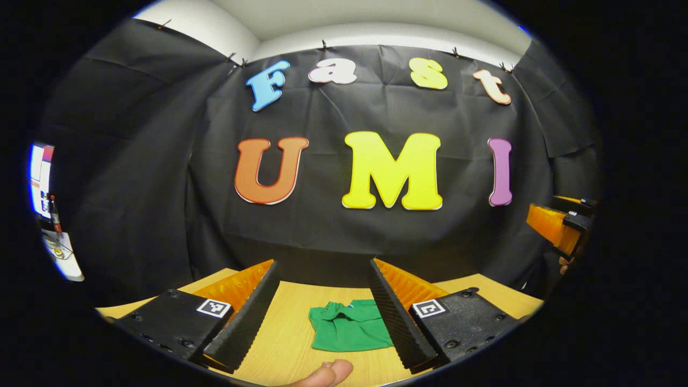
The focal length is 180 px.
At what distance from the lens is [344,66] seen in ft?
1.786

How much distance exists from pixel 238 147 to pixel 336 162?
400 millimetres

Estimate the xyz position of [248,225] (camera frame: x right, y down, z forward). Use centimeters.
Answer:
(-32.7, 11.4, 53.2)

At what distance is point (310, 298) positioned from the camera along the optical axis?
1.521 feet

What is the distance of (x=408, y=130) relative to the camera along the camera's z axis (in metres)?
0.511

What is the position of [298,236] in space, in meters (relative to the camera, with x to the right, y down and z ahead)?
(-0.140, 0.144, 0.519)

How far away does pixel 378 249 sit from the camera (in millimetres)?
499

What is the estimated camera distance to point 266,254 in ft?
1.713

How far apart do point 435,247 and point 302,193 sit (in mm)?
473

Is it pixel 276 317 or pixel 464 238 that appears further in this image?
pixel 464 238

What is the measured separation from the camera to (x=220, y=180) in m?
0.540

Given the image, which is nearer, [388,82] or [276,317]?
[276,317]

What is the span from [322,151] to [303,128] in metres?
0.129

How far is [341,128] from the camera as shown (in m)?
0.538

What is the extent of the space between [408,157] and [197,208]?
82.8cm

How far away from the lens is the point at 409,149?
1.666 ft
